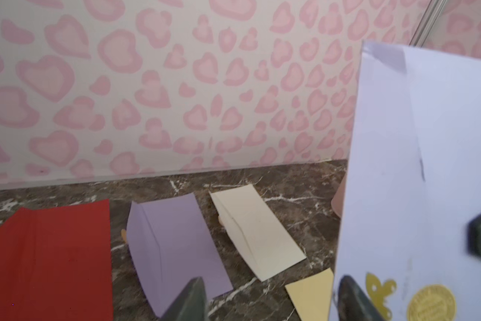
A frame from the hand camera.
axial distance tip to the upright envelope at pixel (x=444, y=195)	3.1 centimeters
the gold seal at pixel (x=430, y=310) lateral side vs the fingertips	right
required lateral move for the upright envelope at pixel (x=444, y=195)	right
forward distance from the fingertips along the gripper's pointing direction to the gold seal at pixel (x=430, y=310)	0.9 centimeters
wrist image vertical delta from the gripper's centerline to the upright envelope at pixel (x=444, y=195)	up by 1.7 centimeters
